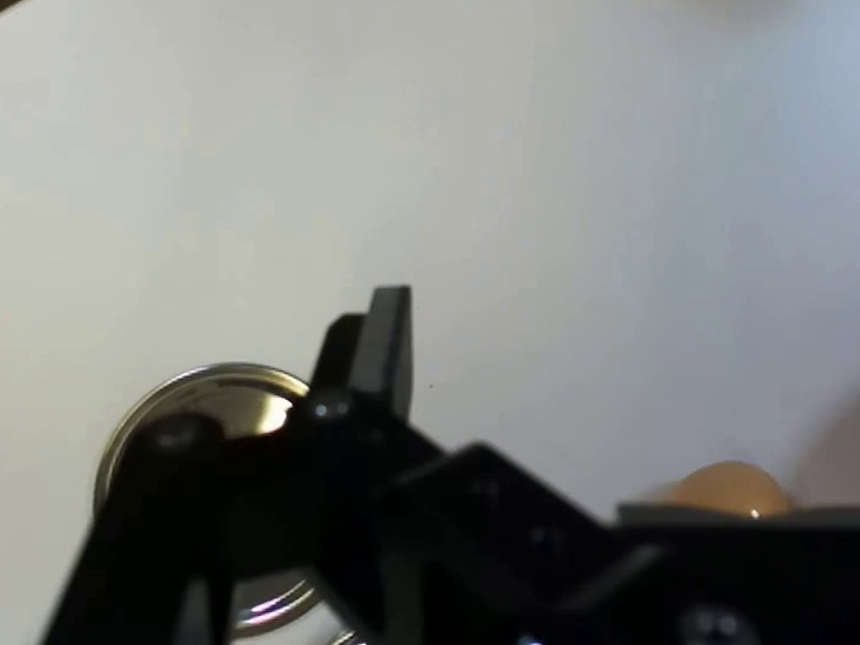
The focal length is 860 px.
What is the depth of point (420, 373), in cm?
32.7
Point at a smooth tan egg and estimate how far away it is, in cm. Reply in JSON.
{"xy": [732, 488], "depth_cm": 30.0}
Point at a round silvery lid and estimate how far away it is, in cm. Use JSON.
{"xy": [243, 394], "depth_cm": 32.0}
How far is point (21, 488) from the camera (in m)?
0.31
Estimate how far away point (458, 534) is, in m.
0.09
